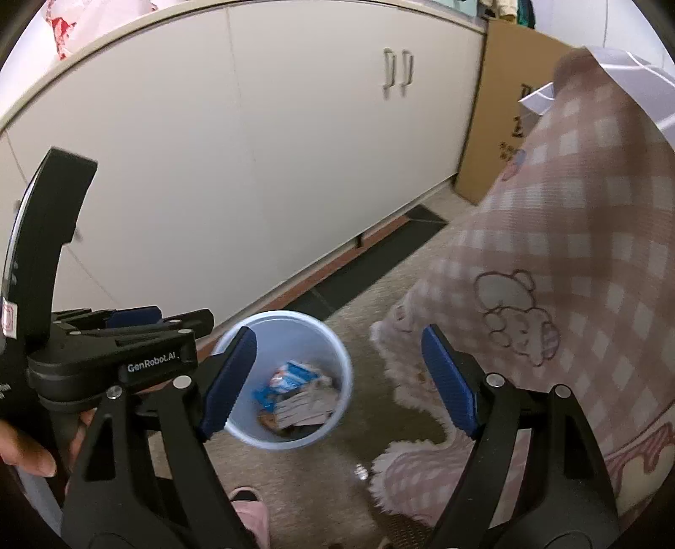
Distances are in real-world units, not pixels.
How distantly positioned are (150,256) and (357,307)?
1.870 ft

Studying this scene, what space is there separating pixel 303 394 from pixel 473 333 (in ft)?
1.51

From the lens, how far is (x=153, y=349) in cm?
8.6

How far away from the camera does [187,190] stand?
0.38 metres

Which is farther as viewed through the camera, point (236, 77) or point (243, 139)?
point (243, 139)

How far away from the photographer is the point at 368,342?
2.281ft

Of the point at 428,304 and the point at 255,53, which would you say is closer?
the point at 428,304

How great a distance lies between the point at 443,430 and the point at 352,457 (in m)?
0.24

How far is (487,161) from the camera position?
89.3cm

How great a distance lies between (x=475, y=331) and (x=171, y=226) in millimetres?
479

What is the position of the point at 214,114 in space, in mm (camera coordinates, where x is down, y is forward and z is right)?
(-232, 333, -197)

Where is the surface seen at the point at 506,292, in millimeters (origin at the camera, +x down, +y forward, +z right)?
(20, 136, 104)

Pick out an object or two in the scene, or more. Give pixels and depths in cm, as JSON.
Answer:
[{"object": "newspaper", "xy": [308, 406], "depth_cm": 50.3}]

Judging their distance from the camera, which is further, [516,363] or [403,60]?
[403,60]

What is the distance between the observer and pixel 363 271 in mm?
849

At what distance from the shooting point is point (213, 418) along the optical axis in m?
0.06

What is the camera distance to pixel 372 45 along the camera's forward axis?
1.359ft

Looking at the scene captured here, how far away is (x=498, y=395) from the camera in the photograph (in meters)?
0.06
